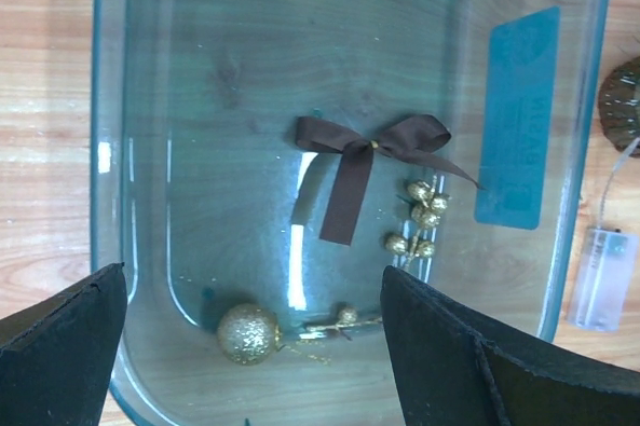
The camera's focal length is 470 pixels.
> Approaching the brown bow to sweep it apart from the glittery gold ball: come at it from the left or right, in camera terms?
left
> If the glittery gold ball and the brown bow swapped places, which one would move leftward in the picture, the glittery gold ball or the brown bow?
the brown bow
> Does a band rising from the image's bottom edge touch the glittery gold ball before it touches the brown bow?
yes
